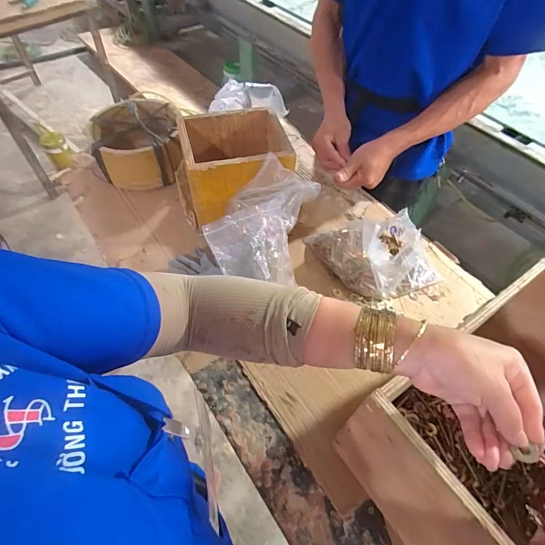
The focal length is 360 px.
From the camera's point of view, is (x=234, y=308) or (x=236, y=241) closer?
(x=234, y=308)

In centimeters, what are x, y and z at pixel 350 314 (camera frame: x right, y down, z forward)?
(6.6, 3.6, 30.4)

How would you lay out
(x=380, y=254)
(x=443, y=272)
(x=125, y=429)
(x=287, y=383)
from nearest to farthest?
(x=125, y=429)
(x=287, y=383)
(x=380, y=254)
(x=443, y=272)

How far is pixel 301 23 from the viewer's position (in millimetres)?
1906

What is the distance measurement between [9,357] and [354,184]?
65.3 cm

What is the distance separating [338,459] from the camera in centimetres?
53.4

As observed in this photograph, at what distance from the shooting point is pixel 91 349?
0.25 m

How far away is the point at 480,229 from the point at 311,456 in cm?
177.1

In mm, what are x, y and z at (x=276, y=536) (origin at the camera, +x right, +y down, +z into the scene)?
(12, 848, 1112)

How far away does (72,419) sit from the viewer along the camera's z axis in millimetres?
209

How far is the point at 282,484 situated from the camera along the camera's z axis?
20.21 inches

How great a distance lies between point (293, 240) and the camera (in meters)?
0.82

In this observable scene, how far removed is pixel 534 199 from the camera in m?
1.39

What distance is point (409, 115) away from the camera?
2.535 ft

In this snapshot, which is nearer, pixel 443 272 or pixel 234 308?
pixel 234 308

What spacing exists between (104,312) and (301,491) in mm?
417

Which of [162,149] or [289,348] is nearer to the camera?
[289,348]

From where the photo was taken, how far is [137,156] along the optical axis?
32.05 inches

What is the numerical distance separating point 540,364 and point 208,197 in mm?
635

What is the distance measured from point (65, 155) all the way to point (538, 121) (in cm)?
235.5

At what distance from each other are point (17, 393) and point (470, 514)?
35.7cm

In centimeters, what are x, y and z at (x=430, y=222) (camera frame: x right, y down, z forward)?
(90.0, -28.0, 204.1)

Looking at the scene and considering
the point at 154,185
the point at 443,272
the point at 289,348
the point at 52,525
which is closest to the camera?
the point at 52,525
